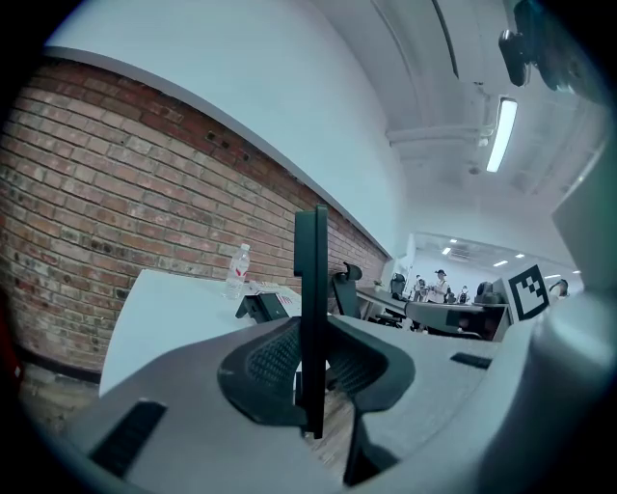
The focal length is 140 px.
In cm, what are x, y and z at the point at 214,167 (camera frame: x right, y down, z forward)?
(-43.1, -35.4, 54.1)

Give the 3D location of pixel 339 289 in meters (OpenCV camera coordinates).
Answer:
(0.254, 0.379, 1.212)

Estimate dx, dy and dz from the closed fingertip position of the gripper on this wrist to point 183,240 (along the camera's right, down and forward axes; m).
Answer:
(-0.552, -0.076, 0.402)

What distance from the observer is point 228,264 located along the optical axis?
68.1cm

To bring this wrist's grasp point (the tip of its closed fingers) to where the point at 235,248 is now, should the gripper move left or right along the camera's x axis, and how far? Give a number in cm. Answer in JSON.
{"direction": "left", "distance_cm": 38.7}

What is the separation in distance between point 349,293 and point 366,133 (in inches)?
62.49

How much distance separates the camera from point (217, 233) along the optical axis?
0.616 metres

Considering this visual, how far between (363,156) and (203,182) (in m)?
1.291

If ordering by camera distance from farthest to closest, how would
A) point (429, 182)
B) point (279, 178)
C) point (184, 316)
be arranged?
point (429, 182) → point (279, 178) → point (184, 316)

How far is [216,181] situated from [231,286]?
18.34 inches

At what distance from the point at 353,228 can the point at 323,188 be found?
77.9cm

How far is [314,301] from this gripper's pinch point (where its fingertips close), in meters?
0.020

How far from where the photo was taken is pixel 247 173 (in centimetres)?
65.9

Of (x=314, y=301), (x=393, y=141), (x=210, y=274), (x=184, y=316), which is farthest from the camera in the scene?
(x=393, y=141)

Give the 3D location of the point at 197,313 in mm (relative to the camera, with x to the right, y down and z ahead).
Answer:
(-345, 205, 357)

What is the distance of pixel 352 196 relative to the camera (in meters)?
1.140

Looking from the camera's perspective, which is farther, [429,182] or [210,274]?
[429,182]

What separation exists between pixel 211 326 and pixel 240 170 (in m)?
0.673

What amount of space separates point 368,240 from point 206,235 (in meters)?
1.859

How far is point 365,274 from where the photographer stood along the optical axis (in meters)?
2.105

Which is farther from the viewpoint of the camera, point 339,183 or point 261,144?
point 339,183

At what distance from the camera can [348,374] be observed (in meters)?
0.072

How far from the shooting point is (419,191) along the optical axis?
265.9cm

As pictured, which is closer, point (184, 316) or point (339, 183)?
point (184, 316)

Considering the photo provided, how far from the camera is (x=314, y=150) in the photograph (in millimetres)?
759

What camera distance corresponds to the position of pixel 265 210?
780mm

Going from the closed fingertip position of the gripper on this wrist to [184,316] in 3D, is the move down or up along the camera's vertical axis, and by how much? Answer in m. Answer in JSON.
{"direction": "down", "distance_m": 0.148}
